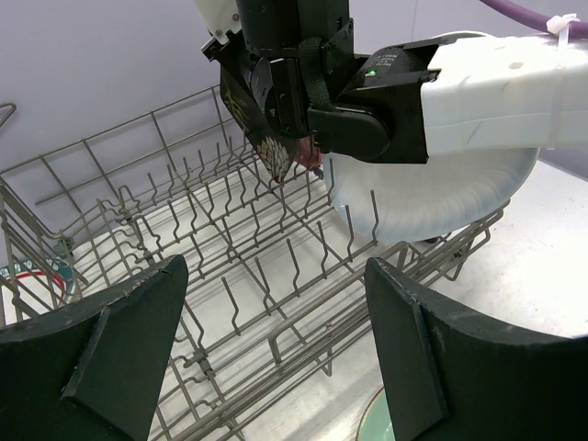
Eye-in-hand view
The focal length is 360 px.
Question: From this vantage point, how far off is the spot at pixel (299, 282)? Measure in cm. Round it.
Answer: About 50 cm

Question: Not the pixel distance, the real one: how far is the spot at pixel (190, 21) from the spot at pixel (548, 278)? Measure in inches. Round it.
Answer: About 24 in

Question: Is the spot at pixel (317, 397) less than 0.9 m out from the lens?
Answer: Yes

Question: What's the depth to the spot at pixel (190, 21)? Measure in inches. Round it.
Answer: About 21 in

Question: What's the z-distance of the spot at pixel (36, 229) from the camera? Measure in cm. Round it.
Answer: About 53 cm

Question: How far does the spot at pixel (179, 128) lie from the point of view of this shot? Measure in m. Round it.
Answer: About 0.61 m

